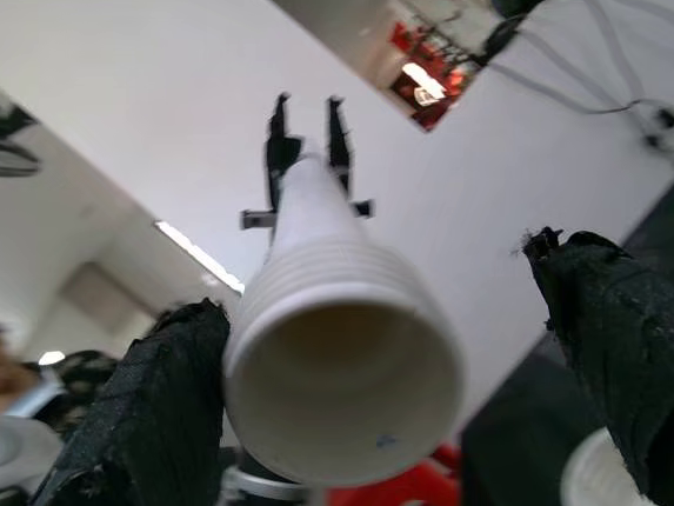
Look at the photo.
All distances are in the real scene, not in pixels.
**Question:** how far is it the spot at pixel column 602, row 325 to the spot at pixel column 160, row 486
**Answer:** About 7.0 centimeters

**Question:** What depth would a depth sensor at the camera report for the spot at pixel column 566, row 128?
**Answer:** About 87.6 centimeters

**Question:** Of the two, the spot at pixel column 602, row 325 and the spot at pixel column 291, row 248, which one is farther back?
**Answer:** The spot at pixel column 291, row 248

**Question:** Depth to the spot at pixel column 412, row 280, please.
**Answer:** About 8.2 centimeters

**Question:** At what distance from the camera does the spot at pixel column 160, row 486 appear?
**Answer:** About 6.5 centimeters

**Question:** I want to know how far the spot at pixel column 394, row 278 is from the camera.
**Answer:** About 7.9 centimeters

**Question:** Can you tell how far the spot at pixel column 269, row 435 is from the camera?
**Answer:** About 8.9 centimeters

